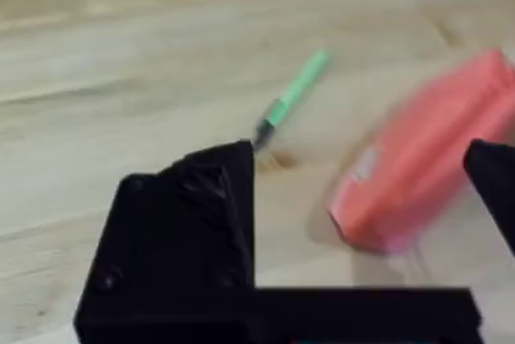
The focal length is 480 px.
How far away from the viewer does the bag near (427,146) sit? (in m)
0.402 meters
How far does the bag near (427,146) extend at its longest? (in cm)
22.9 centimeters
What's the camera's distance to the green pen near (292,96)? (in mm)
498 millimeters
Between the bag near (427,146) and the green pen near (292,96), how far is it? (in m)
0.150 meters
